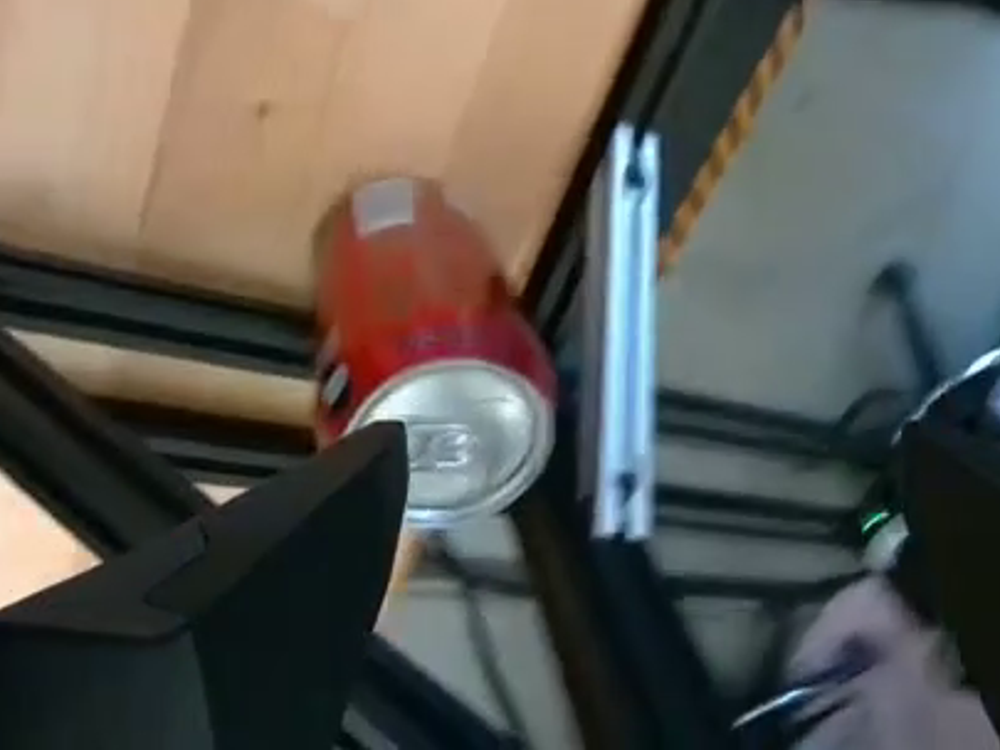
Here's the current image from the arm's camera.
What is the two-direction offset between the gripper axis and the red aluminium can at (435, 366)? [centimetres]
Move 4.5 centimetres left and 2.6 centimetres down.
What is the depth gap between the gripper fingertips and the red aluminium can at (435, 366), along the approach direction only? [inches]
Estimated 3.5 inches.
